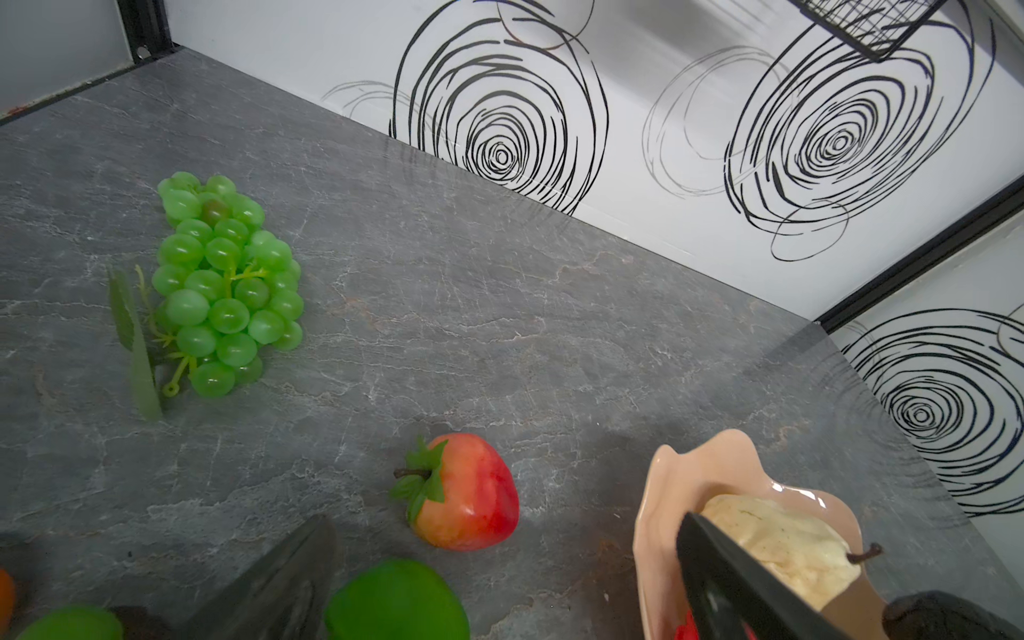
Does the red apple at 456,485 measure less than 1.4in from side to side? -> no
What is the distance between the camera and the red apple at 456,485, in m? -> 0.193m
